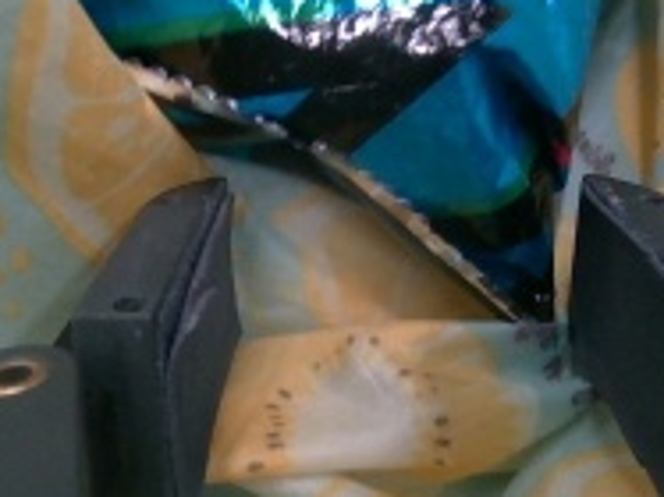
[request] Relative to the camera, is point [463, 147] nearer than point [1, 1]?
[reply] no
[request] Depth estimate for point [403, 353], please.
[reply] 93 mm, roughly.
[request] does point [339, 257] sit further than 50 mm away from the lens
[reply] yes
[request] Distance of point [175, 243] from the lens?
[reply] It's roughly 82 mm from the lens.
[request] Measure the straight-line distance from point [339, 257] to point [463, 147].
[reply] Roughly 26 mm.
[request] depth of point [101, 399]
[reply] The camera is 71 mm from point [101, 399].
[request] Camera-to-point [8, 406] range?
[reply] It's 64 mm away.
